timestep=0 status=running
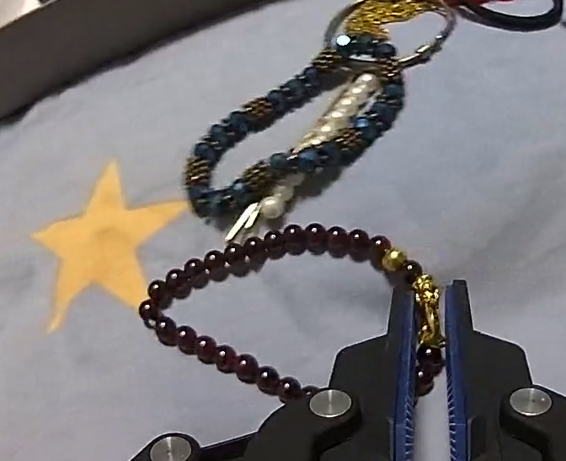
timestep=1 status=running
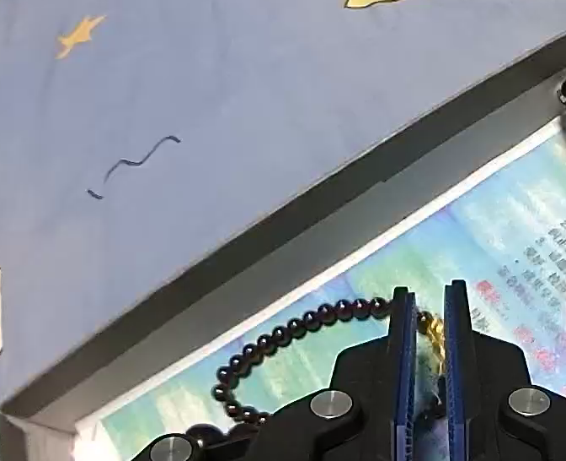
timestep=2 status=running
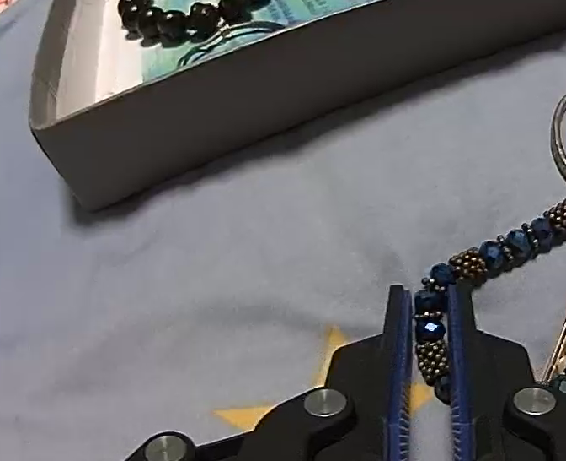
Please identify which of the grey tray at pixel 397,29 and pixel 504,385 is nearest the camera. pixel 504,385
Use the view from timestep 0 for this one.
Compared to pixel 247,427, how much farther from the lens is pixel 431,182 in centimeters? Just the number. 2.1
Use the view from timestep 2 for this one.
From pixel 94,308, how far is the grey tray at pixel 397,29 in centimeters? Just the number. 11.9
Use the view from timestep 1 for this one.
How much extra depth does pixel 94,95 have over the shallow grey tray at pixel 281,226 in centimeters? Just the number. 14.5
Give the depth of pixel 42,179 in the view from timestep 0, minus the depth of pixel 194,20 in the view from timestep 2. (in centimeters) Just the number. -4.0
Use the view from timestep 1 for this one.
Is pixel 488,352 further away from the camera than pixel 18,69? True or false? False.
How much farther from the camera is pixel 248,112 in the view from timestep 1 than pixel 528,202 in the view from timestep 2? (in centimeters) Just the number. 10.6
